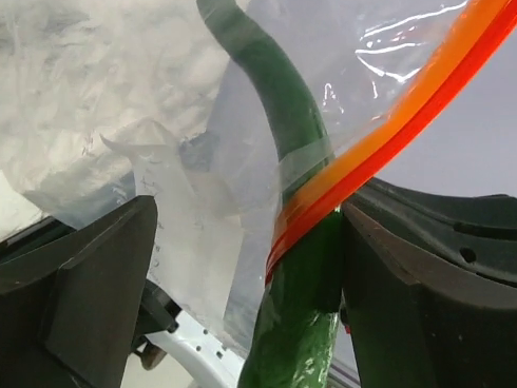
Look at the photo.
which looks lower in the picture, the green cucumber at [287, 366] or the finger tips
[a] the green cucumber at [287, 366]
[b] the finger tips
a

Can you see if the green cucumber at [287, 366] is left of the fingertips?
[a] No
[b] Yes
a

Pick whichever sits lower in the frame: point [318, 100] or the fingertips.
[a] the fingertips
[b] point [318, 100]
a

